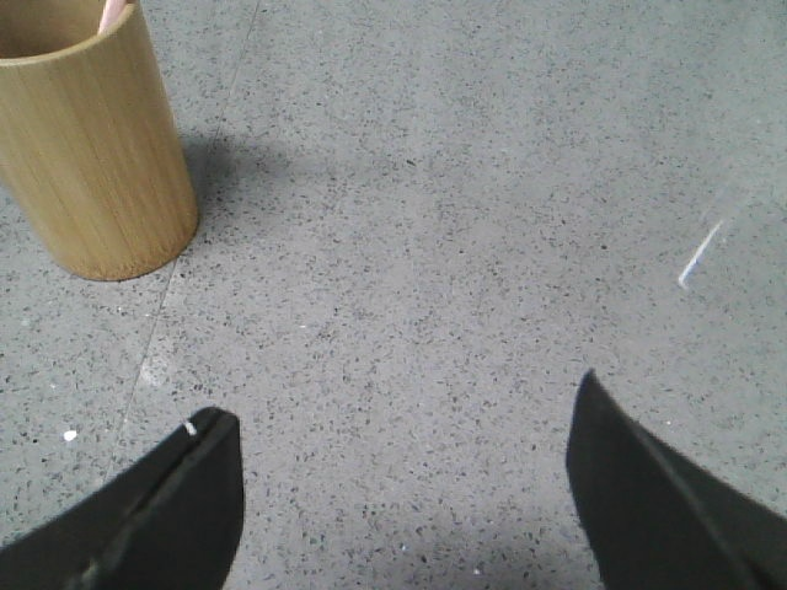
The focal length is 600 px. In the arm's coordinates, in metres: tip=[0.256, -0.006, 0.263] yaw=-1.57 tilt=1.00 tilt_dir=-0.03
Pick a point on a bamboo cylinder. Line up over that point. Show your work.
Bamboo cylinder: pixel (91, 148)
Spot straight below the gripper: below the picture
Offset right in the picture ≈ -0.121 m
Offset up in the picture ≈ 0.148 m
Picture right, in the arm's axes = (cos(yaw), sin(yaw)) = (cos(-1.57), sin(-1.57)) = (0.001, -1.000)
Picture up, in the arm's axes = (-sin(yaw), cos(yaw)) = (1.000, 0.001)
Move = offset right × picture right + offset up × picture up = -0.121 × (0.001, -1.000) + 0.148 × (1.000, 0.001) = (0.148, 0.121) m
Target = tip + move = (0.256, -0.006) + (0.148, 0.121) = (0.404, 0.115) m
Distance to move = √(0.148² + 0.121²) = 0.191 m
Lined up already (within 0.02 m)? 0.191 ≥ 0.02, so no
